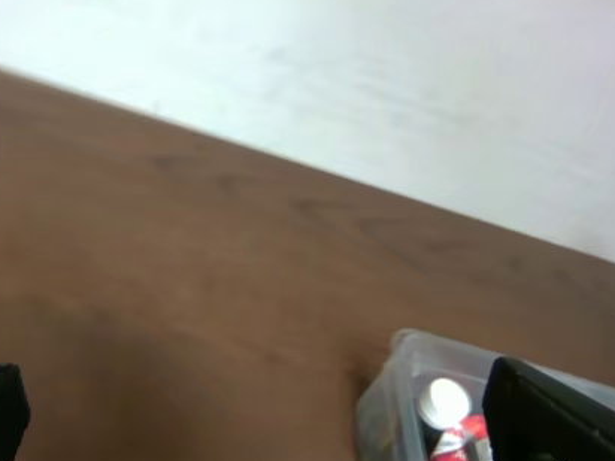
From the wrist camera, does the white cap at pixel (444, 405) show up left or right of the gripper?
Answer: Right.
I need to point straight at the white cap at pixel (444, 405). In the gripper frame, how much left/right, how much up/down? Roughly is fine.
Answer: 14 cm right, 19 cm down.
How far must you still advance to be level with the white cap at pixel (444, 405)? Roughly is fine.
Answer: Approx. 17 cm.
